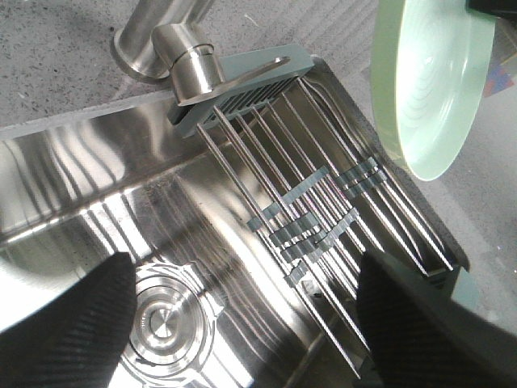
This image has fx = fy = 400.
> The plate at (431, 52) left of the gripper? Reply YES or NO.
NO
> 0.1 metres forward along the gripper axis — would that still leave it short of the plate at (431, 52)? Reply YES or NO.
YES
